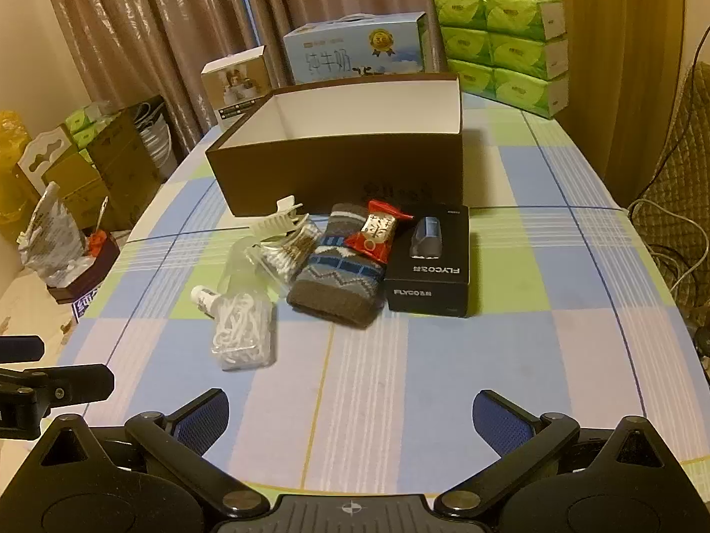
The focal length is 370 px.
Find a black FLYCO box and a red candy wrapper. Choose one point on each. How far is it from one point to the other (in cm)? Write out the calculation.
Black FLYCO box: at (428, 263), depth ≈ 34.8 cm
Red candy wrapper: at (375, 238), depth ≈ 37.0 cm
Gap across the image ≈ 5.6 cm
Depth gap = 37.0 − 34.8 = 2.2 cm
Total distance = √(gap across the image² + depth gap²) = √(5.6² + 2.2²) = 6.0 cm
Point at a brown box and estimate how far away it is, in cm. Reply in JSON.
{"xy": [361, 139], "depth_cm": 39.7}
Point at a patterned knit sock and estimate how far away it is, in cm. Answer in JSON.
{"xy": [336, 285], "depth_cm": 37.0}
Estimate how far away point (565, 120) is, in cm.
75.3
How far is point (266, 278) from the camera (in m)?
0.43
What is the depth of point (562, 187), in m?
0.46
